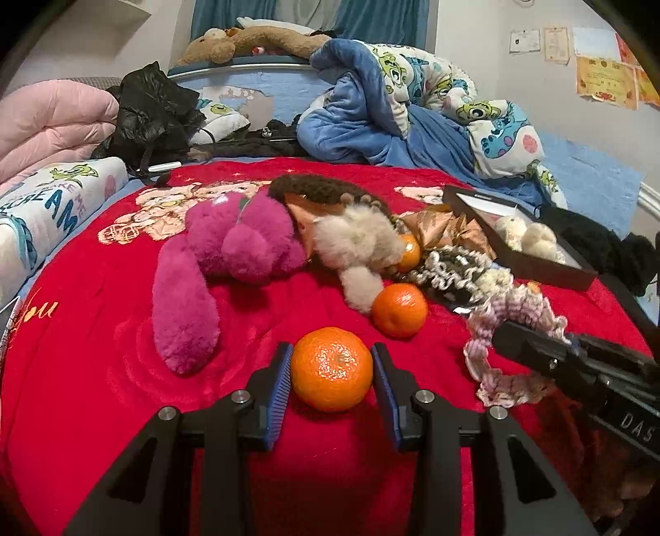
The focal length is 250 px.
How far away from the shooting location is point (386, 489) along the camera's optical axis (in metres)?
0.086

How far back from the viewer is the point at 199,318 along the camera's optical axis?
122mm

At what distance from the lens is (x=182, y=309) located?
11.9 centimetres

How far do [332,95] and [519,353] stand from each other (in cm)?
97.3

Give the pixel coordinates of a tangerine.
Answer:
[332,371]

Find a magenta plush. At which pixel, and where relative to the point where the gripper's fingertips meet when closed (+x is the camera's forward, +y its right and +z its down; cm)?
(231, 248), offset (1.1, -5.9, -5.5)

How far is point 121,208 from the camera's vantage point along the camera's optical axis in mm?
322

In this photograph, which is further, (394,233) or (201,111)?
(201,111)

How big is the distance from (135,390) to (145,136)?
0.875 meters

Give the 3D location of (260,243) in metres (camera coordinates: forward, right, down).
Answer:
(0.148, -0.042, -0.023)

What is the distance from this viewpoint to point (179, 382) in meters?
0.116

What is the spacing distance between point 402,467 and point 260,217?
0.628 feet

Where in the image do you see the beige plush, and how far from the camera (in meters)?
(359, 243), 0.186 meters

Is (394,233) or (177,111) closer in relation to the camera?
(394,233)

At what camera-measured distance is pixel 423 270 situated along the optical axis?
23.3cm

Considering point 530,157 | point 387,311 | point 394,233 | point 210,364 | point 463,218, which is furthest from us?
point 530,157

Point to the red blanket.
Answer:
[103, 371]

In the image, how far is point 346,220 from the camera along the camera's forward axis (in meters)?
0.188

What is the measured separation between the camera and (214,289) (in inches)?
7.22

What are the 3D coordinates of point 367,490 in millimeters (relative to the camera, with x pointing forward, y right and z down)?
(86, 17, 96)

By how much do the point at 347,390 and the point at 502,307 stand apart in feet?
0.316
